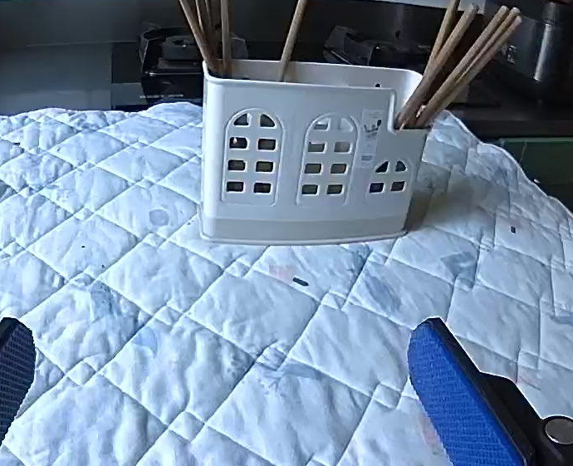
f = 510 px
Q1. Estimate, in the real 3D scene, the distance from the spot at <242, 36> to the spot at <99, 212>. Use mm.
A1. That's roughly 848 mm.

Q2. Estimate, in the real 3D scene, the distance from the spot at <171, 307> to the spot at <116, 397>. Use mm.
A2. That's roughly 92 mm.

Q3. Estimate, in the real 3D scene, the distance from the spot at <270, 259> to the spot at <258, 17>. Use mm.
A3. That's roughly 909 mm.

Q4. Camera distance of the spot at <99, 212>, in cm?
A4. About 45.6 cm.

